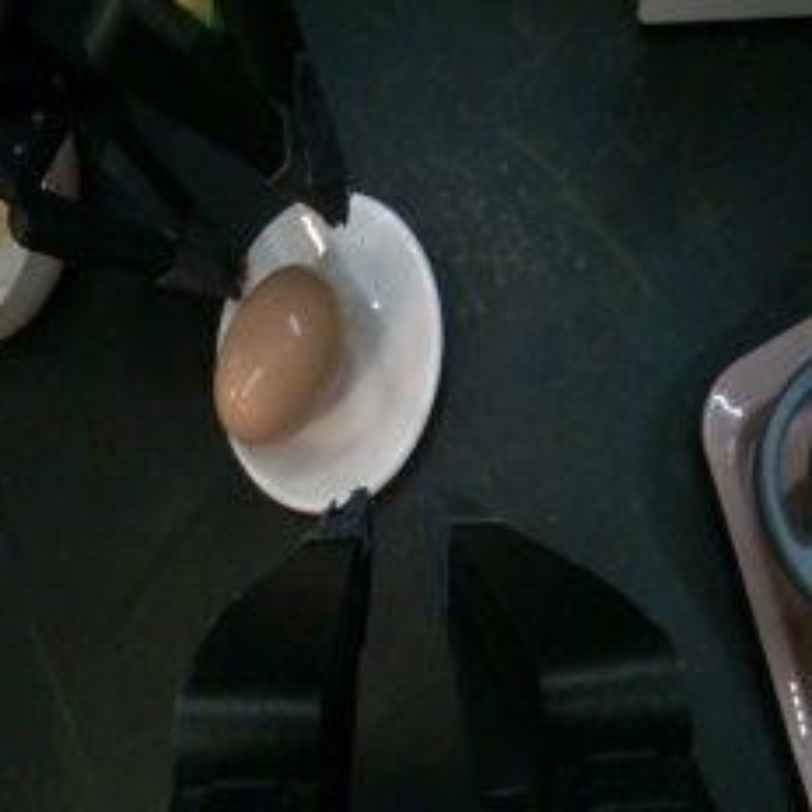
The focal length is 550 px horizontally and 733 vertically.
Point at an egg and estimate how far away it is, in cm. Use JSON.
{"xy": [281, 358], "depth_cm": 20.0}
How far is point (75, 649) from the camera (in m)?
0.27
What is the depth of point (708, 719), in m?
0.18
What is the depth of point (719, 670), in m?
0.18
